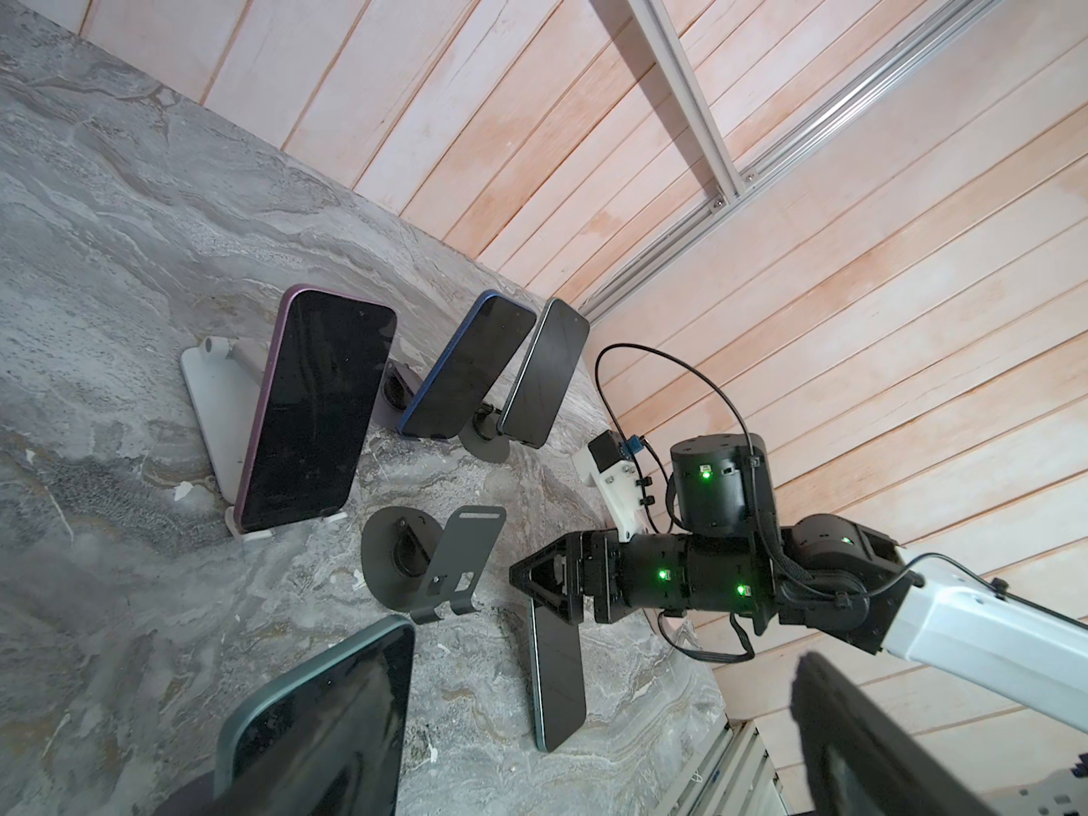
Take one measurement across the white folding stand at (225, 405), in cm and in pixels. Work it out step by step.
Physical size: about 12.1 cm
Edges: (223, 338), (229, 529)
Apparent size = sqrt((229 - 223)^2 + (529 - 338)^2) = 191 px
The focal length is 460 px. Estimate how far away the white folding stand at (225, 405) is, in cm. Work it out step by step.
Depth = focal length * physical size / apparent size = 460 * 12.1 / 191 = 29.1 cm
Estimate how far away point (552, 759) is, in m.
0.392
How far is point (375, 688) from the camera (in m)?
0.087
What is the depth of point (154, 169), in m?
0.361
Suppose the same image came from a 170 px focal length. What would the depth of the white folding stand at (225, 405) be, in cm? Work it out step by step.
Depth = focal length * physical size / apparent size = 170 * 12.1 / 191 = 10.8 cm
